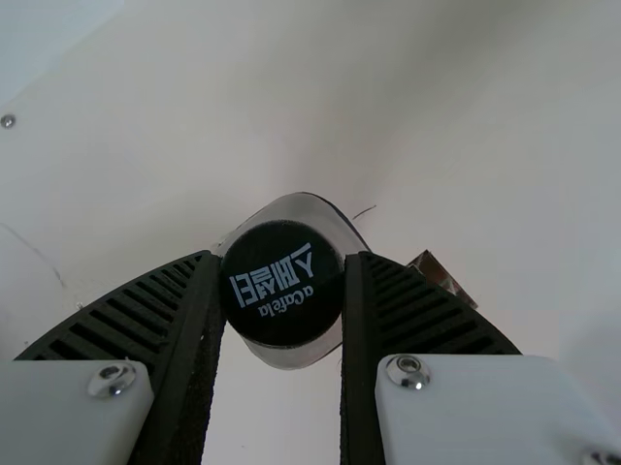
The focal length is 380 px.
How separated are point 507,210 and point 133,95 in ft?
1.153

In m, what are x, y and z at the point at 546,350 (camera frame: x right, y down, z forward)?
(0.177, 0.093, 0.281)

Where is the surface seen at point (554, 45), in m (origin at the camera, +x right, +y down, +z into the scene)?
(0.210, -0.157, 0.322)

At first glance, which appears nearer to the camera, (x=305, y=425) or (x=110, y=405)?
(x=110, y=405)

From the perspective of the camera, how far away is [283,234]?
4.65 inches

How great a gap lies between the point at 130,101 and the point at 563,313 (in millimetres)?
415

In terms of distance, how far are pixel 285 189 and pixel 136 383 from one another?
0.877 feet

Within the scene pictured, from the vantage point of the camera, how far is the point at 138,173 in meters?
0.344

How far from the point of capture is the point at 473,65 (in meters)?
0.327

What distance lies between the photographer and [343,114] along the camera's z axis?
333 mm

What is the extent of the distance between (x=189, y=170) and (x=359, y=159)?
0.496 ft

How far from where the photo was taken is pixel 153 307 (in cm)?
9.5

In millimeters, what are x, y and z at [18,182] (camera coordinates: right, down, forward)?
(-278, -42, 356)

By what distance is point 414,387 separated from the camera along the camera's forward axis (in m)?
0.065

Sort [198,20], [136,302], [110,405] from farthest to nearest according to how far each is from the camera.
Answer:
1. [198,20]
2. [136,302]
3. [110,405]

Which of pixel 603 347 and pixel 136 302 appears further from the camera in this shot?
pixel 603 347

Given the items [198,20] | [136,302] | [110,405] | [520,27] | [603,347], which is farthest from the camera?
[198,20]

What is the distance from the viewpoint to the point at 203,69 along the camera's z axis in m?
0.356

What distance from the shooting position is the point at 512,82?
321 millimetres

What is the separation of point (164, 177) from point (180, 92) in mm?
84

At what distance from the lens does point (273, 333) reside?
0.114 metres

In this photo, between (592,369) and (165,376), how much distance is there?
0.319 m

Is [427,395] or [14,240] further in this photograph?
[14,240]
